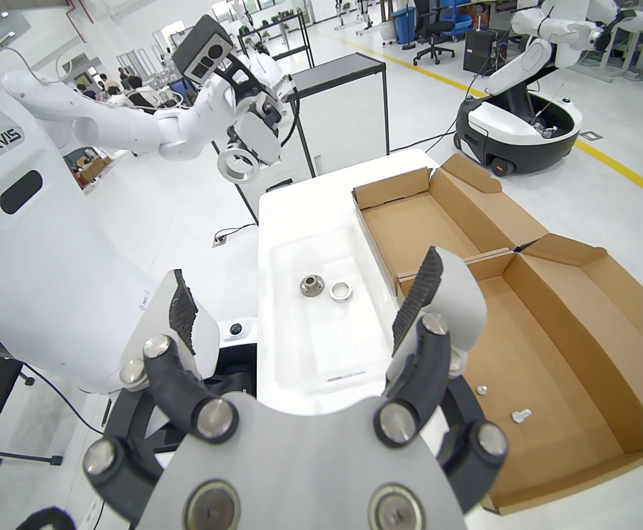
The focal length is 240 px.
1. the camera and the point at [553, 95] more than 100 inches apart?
no
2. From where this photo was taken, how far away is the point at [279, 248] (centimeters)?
67.4
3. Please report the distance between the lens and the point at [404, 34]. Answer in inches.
148.6
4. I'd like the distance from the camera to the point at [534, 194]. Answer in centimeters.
144.3
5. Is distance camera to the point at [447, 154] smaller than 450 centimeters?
yes
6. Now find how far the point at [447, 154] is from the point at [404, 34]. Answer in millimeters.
3466
